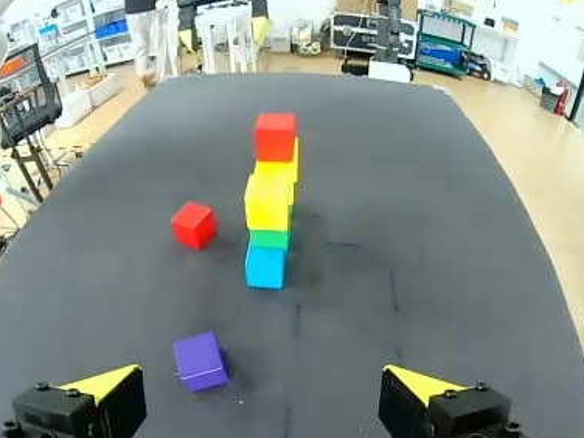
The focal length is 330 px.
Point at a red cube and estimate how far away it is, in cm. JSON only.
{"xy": [193, 224], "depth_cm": 29.9}
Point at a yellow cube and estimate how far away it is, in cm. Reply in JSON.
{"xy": [269, 193], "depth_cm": 22.7}
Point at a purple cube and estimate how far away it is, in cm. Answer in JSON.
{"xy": [196, 353], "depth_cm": 21.3}
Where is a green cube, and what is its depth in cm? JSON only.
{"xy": [275, 239], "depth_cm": 26.1}
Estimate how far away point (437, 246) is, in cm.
30.3
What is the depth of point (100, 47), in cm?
346.0
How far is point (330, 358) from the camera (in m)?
0.236
